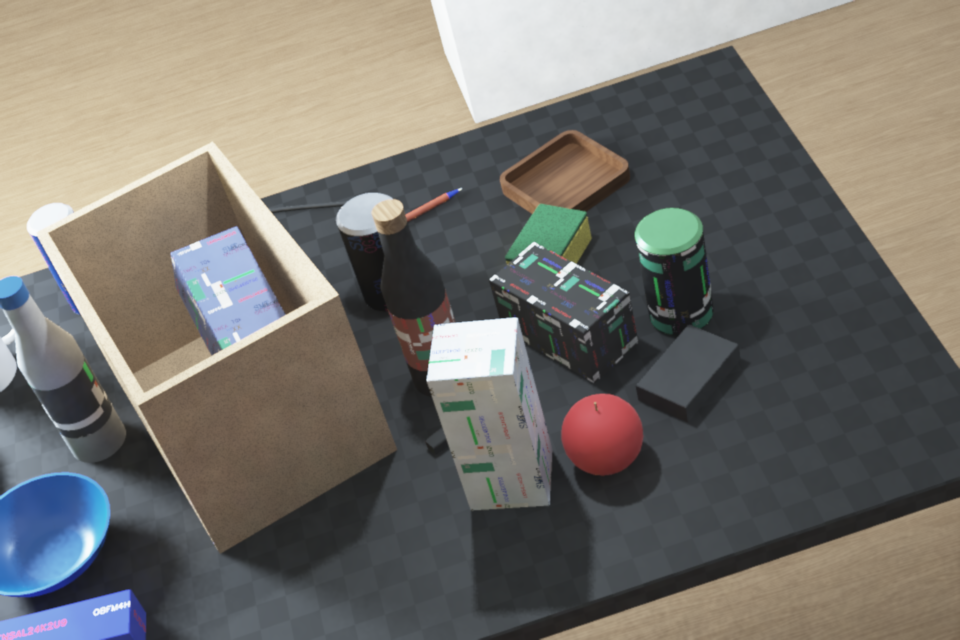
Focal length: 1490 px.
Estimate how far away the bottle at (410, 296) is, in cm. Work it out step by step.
Real size ≈ 5.8 cm
Opposite edges: (386, 305), (443, 286)
Apparent size = √((443 - 386)² + (305 - 286)²) = 60 px
Depth = focal length × real size / apparent size = 1490 × 5.8 / 60 = 144.0 cm
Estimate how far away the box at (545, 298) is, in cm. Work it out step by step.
Real size ≈ 15.5 cm
Opposite edges: (499, 271), (630, 348)
Apparent size = √((630 - 499)² + (348 - 271)²) = 152 px
Depth = focal length × real size / apparent size = 1490 × 15.5 / 152 = 151.9 cm
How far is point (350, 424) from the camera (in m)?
1.431
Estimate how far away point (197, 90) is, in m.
3.223
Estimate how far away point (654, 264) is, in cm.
144.7
